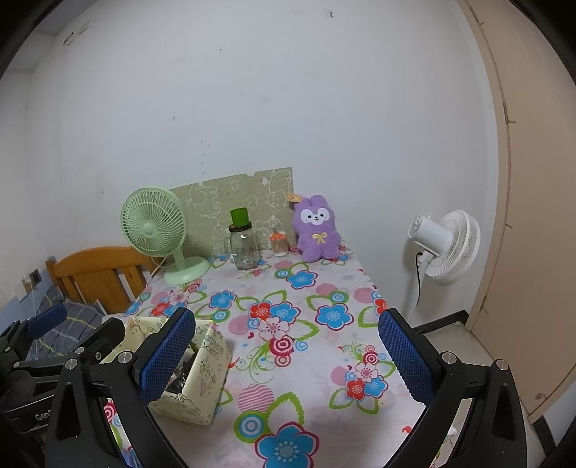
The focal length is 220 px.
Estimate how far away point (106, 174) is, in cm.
65.3
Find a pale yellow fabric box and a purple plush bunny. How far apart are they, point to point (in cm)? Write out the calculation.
Pale yellow fabric box: pixel (202, 374), depth ~ 24.8 cm
Purple plush bunny: pixel (317, 228), depth ~ 67.0 cm
Difference across the image ~ 30.8 cm
Depth difference = 67.0 - 24.8 = 42.2 cm
Straight-line distance = sqrt(difference across the image**2 + depth difference**2) = sqrt(30.8**2 + 42.2**2) = 52.2 cm
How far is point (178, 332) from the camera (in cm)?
9.1
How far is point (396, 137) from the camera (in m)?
0.670
